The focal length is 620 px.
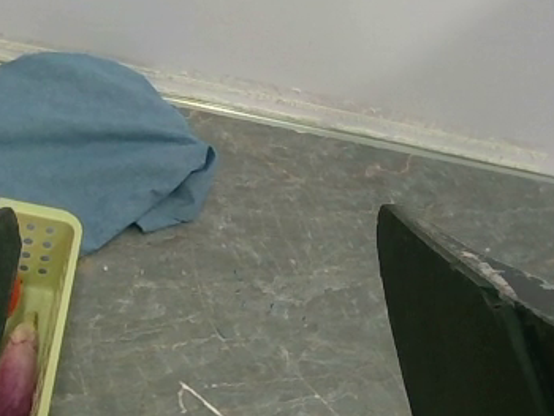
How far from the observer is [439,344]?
116 mm

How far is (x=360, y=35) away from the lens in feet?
2.536

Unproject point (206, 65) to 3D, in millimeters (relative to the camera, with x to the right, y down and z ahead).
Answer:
(-90, -182, 774)

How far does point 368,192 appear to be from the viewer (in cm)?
76.3

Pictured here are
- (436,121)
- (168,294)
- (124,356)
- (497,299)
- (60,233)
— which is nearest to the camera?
(497,299)

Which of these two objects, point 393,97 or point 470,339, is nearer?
point 470,339

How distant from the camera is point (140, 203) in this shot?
1.883ft

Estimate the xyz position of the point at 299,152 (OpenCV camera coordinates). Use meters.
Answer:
(0.027, -0.069, 0.773)

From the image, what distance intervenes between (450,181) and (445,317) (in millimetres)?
764

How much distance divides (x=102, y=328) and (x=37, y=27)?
0.398m

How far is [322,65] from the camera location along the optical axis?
2.623 feet

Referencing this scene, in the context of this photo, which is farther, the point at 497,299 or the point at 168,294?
the point at 168,294

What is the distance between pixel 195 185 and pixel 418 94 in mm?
394

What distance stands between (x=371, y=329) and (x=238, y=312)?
0.434 ft

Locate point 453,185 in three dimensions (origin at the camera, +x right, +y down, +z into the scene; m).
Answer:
(0.229, -0.031, 0.844)

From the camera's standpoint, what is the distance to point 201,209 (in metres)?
0.638

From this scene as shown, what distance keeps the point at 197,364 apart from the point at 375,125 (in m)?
0.466

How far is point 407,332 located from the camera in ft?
0.435

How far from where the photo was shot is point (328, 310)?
60.9 cm

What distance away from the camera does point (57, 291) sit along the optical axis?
1.481ft

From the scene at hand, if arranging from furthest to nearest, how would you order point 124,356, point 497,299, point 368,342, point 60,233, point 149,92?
point 149,92 > point 368,342 > point 124,356 > point 60,233 > point 497,299

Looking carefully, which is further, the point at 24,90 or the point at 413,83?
the point at 413,83

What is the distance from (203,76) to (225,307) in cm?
34.2
